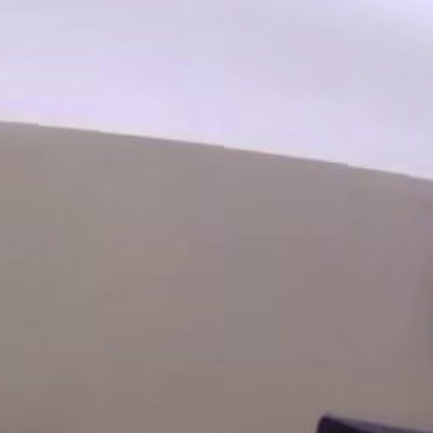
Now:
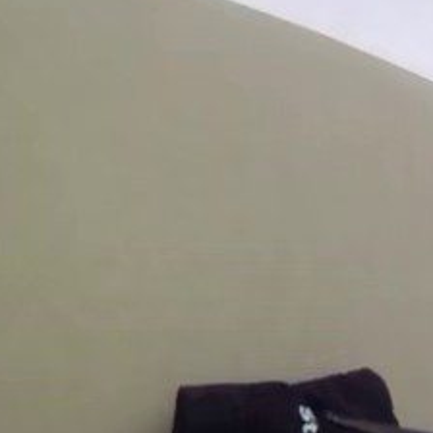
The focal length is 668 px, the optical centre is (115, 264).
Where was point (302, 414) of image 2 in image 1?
out of view
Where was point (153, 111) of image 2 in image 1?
out of view
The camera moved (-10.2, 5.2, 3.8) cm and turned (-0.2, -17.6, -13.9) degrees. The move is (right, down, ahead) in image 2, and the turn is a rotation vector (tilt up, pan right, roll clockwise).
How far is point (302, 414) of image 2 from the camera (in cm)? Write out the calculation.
Match in image 1: out of view, so can't triangulate
Estimated depth ≈ 27.4 cm
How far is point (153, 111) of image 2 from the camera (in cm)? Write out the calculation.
Match in image 1: out of view, so can't triangulate
Estimated depth ≈ 38.2 cm
